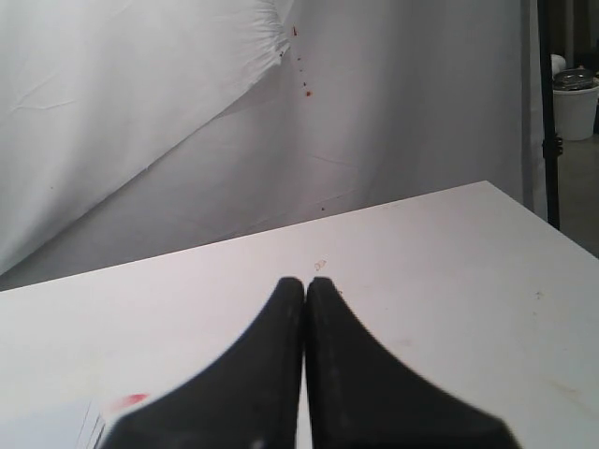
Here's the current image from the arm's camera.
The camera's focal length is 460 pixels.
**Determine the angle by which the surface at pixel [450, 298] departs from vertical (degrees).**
90

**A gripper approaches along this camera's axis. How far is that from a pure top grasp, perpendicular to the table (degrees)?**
64

